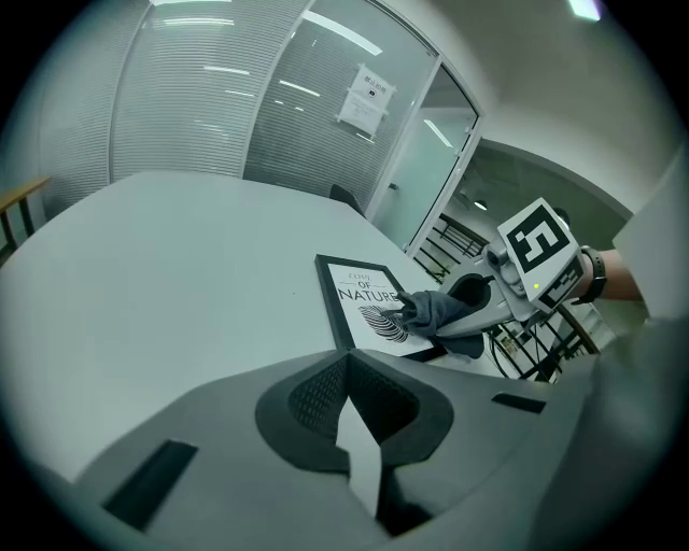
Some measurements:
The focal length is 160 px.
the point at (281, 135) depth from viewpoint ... 86.8 cm
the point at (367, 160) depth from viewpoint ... 123.8 cm
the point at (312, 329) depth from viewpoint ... 16.0 cm
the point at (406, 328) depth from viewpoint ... 21.4 cm
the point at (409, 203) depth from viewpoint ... 222.5 cm
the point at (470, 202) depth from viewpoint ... 388.9 cm
